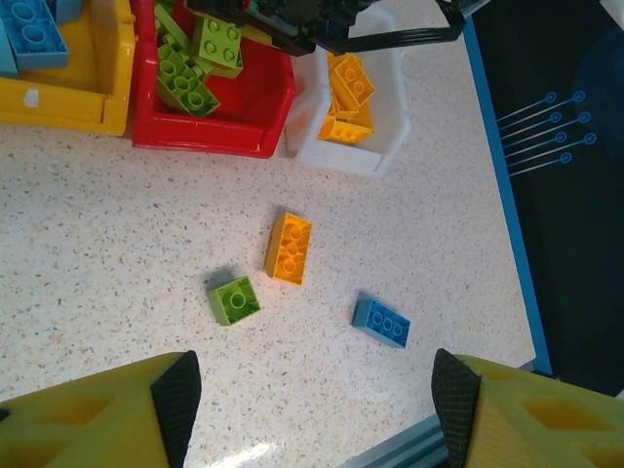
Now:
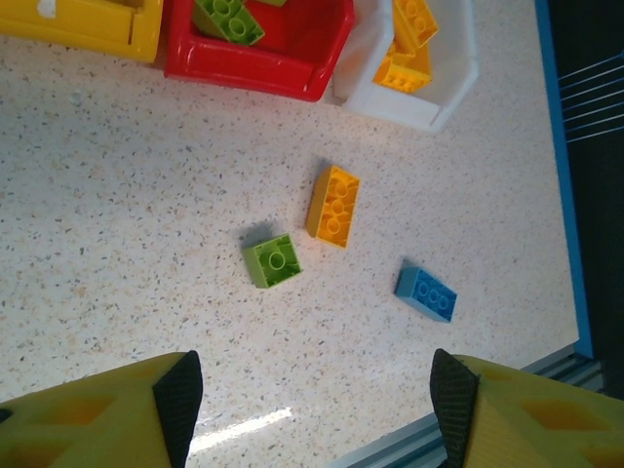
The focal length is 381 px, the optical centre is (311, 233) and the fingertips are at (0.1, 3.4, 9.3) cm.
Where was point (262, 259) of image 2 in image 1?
[224, 299]
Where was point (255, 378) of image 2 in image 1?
[222, 410]
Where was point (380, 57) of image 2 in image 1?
[322, 118]
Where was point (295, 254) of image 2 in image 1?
[255, 294]
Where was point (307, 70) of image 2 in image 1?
[258, 133]
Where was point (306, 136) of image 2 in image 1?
[263, 187]
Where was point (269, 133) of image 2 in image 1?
[229, 186]
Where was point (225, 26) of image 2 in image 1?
[185, 99]
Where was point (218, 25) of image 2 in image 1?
[179, 99]
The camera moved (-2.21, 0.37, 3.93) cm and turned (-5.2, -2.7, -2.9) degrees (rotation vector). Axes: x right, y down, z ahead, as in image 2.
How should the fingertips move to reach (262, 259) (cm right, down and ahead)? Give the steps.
In image 1: (224, 299)
Lens distortion: small
Without the rotation = (224, 299) rotated by (5.2, 2.7, 2.9) degrees = (241, 259)
Parallax in x = 241 - 262 = -21 px
Pixels from centre = 241 - 311 = -70 px
Depth = (focal length · move right - pixels from centre · move ahead) / parallax = (381 · (-2.21) - (-70) · 3.93) / (-21) = (-842.01 - (-275.1)) / (-21) = -566.91 / (-21) = 27.0 cm
Right of the camera = (x - centre x) · depth / focal length = (262 - 311) · 27.0 / 381 = -3.5 cm
Down from the camera = (y - centre y) · depth / focal length = (259 - 233) · 27.0 / 381 = 1.8 cm
From the fingertips = (right, down, depth) - fingertips = (-3.5, 1.8, 27.0) - (0.1, 3.4, 9.3) = (-3.6, -1.6, 17.7) cm
If I closed now, would that point be between the fingertips? no
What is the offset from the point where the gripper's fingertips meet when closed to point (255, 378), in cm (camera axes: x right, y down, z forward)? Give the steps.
In image 1: (222, 410)
Lens distortion: small
Without the rotation = (222, 410) rotated by (5.2, 2.7, 2.9) degrees = (236, 364)
Parallax in x = 236 - 255 = -19 px
Pixels from centre = 236 - 311 = -75 px
Depth = (focal length · move right - pixels from centre · move ahead) / parallax = (381 · (-2.21) - (-75) · 3.93) / (-19) = (-842.01 - (-294.75)) / (-19) = -547.26 / (-19) = 28.8 cm
Right of the camera ≈ -4.3 cm
Down from the camera ≈ 11.1 cm
From the fingertips = (right, down, depth) - fingertips = (-4.3, 11.1, 28.8) - (0.1, 3.4, 9.3) = (-4.4, 7.7, 19.5) cm
If I closed now, would that point be between the fingertips? no
